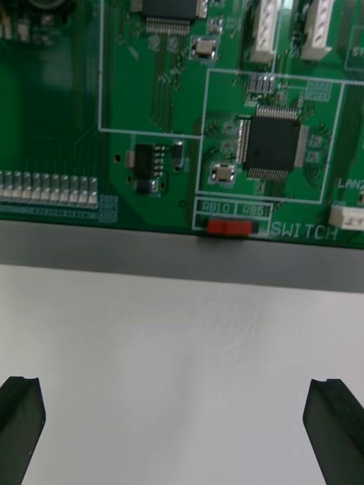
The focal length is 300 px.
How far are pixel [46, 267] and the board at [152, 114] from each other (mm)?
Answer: Best guess: 41mm.
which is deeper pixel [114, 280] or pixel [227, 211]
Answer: Pixel [114, 280] is more distant.
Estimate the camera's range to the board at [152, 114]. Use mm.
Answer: Close to 59mm.
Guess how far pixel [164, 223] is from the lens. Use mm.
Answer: 64mm from the camera.
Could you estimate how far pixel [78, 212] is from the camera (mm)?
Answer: It's roughly 64mm from the lens.
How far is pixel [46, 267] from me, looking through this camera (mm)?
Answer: Pixel [46, 267] sits about 68mm away.
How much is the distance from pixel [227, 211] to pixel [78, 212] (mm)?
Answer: Around 32mm, point to point.
